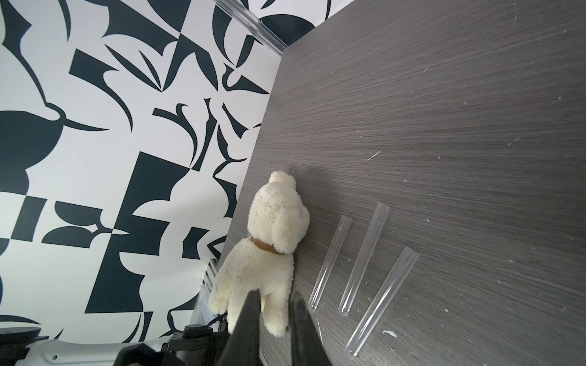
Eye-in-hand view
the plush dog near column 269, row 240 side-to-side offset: left by 1 inch
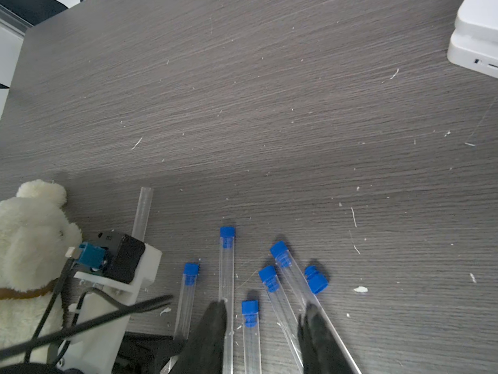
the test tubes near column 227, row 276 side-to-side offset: left by 2 inches
